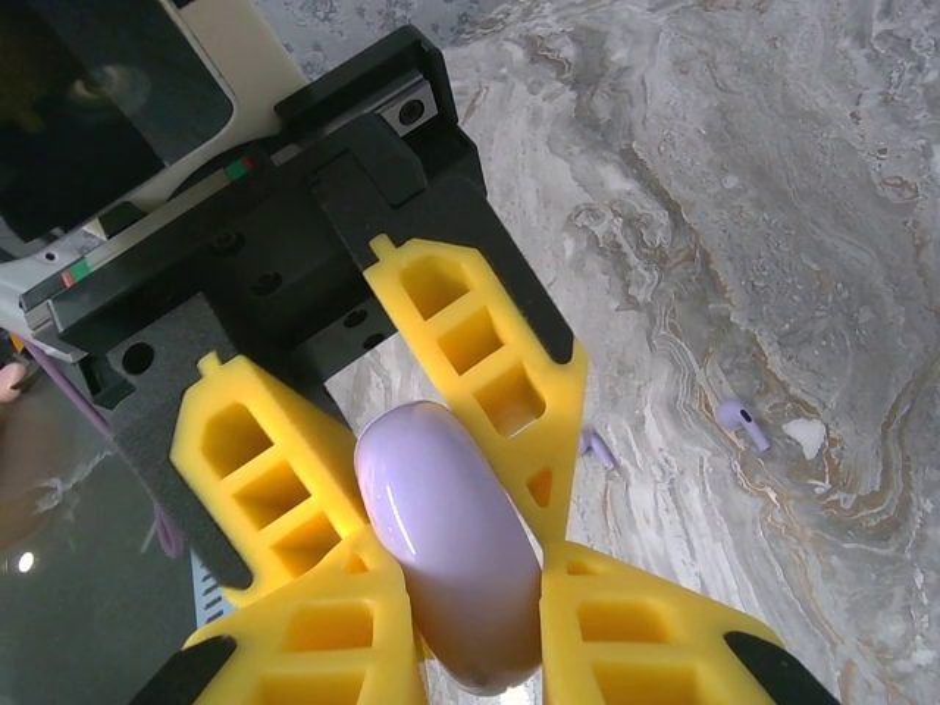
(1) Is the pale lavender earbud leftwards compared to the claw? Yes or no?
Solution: no
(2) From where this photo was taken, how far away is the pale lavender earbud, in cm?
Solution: I'd say 31.3 centimeters.
